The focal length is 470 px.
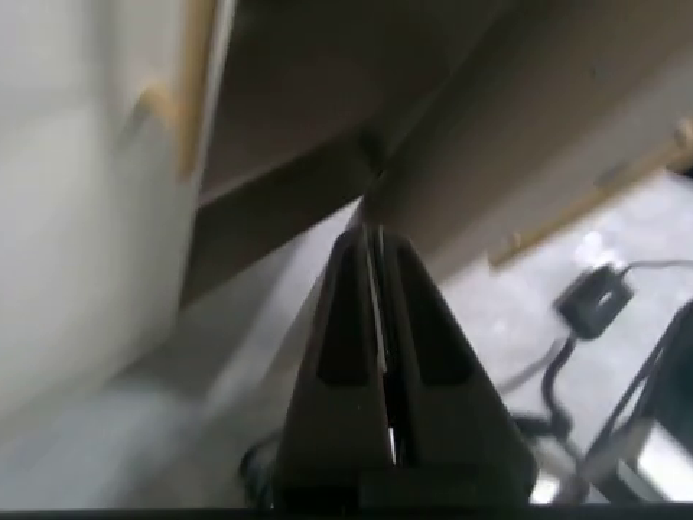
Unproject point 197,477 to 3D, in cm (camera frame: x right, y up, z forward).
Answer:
(-21.2, -30.8, 65.8)

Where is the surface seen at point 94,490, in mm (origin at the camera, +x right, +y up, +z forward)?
(-325, -297, 595)

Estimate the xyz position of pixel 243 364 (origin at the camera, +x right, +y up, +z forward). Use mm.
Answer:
(-164, -167, 746)

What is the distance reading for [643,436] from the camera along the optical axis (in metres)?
0.415

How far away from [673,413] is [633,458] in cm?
7.4

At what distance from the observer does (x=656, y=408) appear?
437 mm

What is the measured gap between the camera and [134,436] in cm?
63.8

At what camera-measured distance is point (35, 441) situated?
58.1 cm

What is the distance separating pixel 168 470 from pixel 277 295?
31.5 centimetres

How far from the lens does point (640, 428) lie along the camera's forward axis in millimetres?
424

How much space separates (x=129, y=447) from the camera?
0.630m

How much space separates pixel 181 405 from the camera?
0.681 m

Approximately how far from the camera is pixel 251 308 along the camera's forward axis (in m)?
0.786

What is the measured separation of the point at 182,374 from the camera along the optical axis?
69.7 cm
